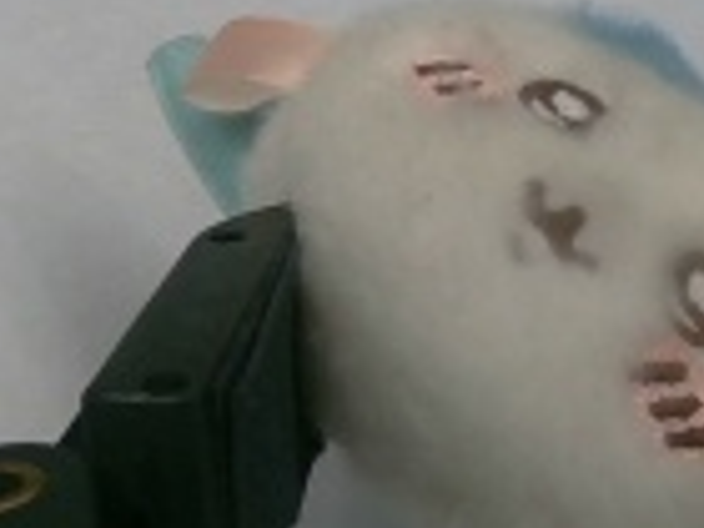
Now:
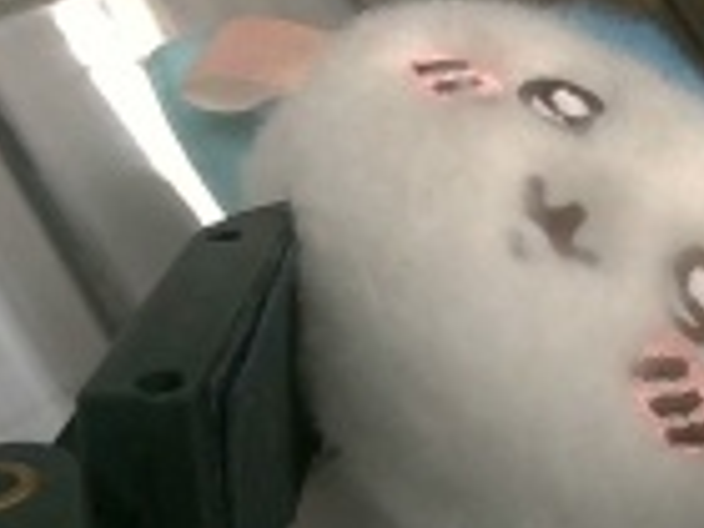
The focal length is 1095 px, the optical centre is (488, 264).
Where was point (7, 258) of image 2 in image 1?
out of view
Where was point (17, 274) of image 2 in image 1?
out of view
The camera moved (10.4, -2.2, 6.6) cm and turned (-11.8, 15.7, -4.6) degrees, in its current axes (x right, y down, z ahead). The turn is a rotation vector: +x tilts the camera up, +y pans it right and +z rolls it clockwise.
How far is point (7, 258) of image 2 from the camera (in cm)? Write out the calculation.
Match in image 1: out of view, so can't triangulate
Depth: about 13.0 cm
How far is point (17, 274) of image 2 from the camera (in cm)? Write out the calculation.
Match in image 1: out of view, so can't triangulate
Depth: about 13.0 cm
